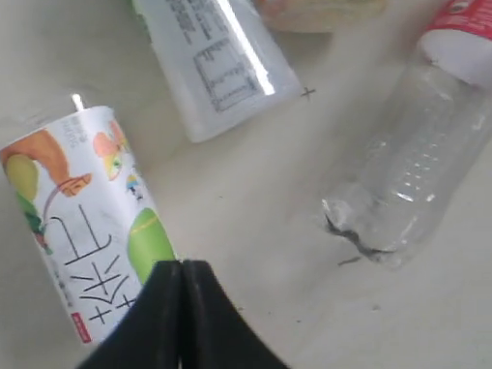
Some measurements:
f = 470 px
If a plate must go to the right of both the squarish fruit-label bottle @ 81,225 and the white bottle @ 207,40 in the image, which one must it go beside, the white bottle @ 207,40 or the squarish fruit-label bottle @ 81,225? the white bottle
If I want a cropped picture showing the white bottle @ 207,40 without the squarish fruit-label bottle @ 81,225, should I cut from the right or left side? left
